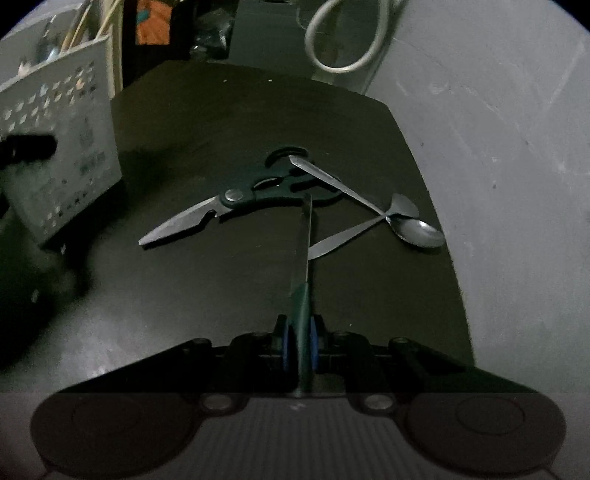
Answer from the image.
the hose at (x=347, y=44) camera distance (metres): 0.589
the green-handled knife at (x=306, y=236) camera distance (metres): 0.220
the dark table at (x=221, y=122) camera distance (metres): 0.305
point (x=347, y=199) camera distance (metres): 0.269
point (x=257, y=43) camera distance (metres): 0.865
point (x=256, y=55) camera distance (metres): 0.916
